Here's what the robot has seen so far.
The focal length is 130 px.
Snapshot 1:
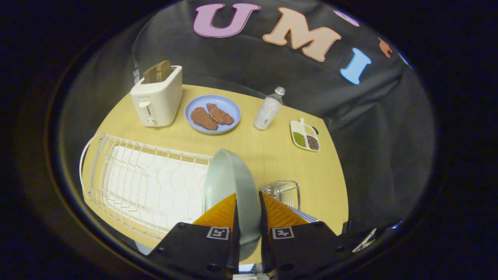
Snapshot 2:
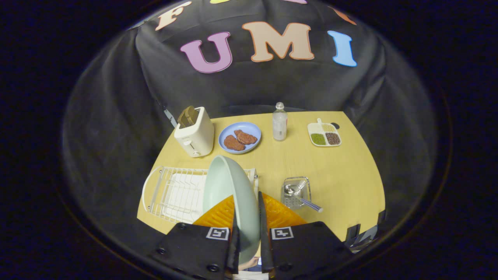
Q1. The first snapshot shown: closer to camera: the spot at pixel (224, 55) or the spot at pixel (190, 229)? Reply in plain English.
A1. The spot at pixel (190, 229), it seems.

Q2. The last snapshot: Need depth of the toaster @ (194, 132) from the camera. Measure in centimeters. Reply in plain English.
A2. The camera is 46.6 cm from the toaster @ (194, 132).

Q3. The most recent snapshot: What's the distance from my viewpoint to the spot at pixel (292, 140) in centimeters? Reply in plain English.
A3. The depth is 55.2 cm.

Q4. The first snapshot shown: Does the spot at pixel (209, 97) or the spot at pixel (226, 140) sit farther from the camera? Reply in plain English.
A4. the spot at pixel (209, 97)

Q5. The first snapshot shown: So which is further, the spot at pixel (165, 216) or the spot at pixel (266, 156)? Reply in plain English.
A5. The spot at pixel (266, 156) sits farther back.

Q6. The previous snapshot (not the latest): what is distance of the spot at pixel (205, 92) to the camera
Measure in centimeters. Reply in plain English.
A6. Its depth is about 52.8 cm.

